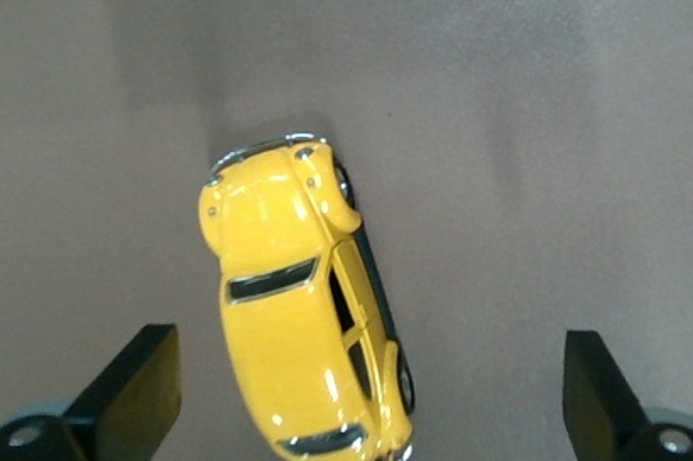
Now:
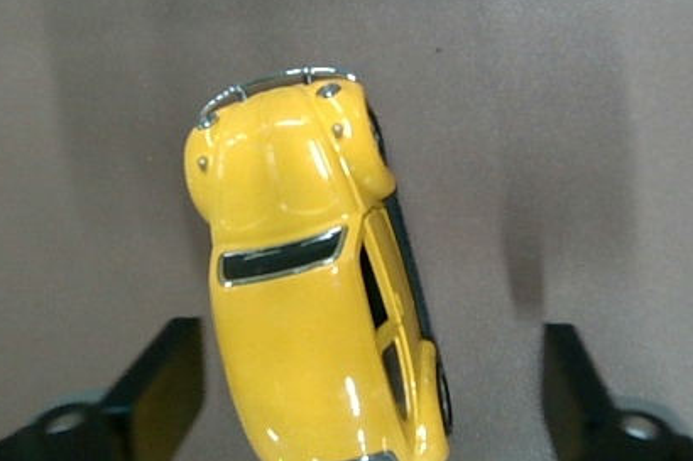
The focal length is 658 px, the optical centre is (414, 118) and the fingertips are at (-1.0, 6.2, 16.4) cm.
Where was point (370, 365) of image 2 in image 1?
[340, 360]
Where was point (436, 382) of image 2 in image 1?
[397, 372]
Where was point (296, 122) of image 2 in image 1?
[280, 177]
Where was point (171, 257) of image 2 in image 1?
[193, 280]
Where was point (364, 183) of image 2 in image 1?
[332, 222]
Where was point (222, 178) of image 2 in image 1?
[227, 222]
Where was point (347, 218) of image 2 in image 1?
[320, 249]
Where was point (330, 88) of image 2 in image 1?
[305, 151]
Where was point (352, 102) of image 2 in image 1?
[322, 160]
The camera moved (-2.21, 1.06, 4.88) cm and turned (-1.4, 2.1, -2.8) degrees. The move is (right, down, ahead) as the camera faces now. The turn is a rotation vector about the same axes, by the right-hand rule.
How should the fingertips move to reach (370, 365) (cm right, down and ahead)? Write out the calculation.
In image 1: (340, 360)
Lens distortion: small
Corrected for the turn = (340, 360) rotated by (1.4, -2.1, 2.8) degrees = (305, 339)
Shift in x = 305 - 370 = -65 px
Pixels from centre = 305 - 414 = -109 px
Depth = (focal length * move right - pixels from centre * move ahead) / shift = (658 * (-2.21) - (-109) * 4.88) / (-65) = (-1454.18 - (-531.92)) / (-65) = -922.26 / (-65) = 14.2 cm
Right of the camera = (x - centre x) * depth / focal length = (370 - 414) * 14.2 / 658 = -0.9 cm
Down from the camera = (y - centre y) * depth / focal length = (365 - 118) * 14.2 / 658 = 5.3 cm
Offset = (right, down, depth) - fingertips = (-0.9, 5.3, 14.2) - (-1.0, 6.2, 16.4) = (0.1, -0.9, -2.2) cm
Is that point where the fingertips would close? maybe
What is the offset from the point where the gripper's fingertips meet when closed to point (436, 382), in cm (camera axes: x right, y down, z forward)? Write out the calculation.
In image 1: (397, 372)
Lens distortion: small
Corrected for the turn = (397, 372) rotated by (1.4, -2.1, 2.8) degrees = (361, 352)
Shift in x = 361 - 436 = -75 px
Pixels from centre = 361 - 414 = -53 px
Depth = (focal length * move right - pixels from centre * move ahead) / shift = (658 * (-2.21) - (-53) * 4.88) / (-75) = (-1454.18 - (-258.64)) / (-75) = -1195.54 / (-75) = 15.9 cm
Right of the camera = (x - centre x) * depth / focal length = (436 - 414) * 15.9 / 658 = 0.5 cm
Down from the camera = (y - centre y) * depth / focal length = (382 - 118) * 15.9 / 658 = 6.4 cm
Offset = (right, down, depth) - fingertips = (0.5, 6.4, 15.9) - (-1.0, 6.2, 16.4) = (1.5, 0.2, -0.5) cm
Is that point where the fingertips would close? yes
